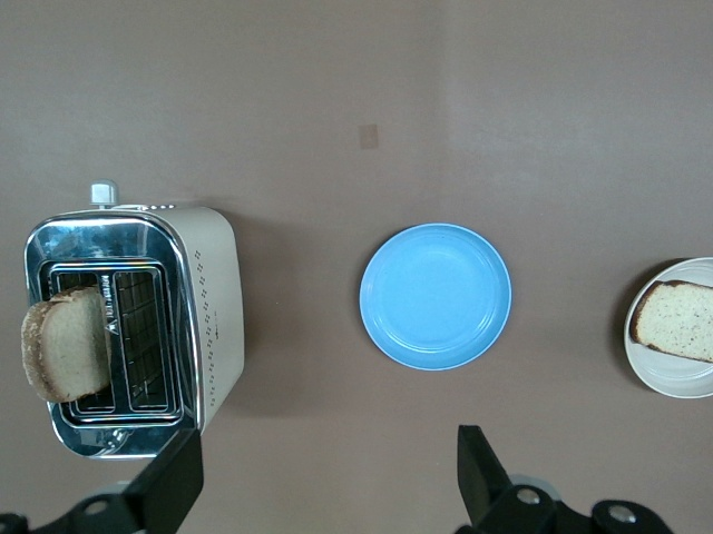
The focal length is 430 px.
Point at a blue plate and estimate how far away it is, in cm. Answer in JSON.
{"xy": [437, 289], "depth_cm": 58.1}
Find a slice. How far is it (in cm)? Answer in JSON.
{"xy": [65, 353], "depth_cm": 38.2}
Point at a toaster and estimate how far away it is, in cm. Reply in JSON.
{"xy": [162, 267], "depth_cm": 39.6}
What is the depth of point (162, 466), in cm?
12.3
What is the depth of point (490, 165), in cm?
55.8
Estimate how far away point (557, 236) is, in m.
0.58
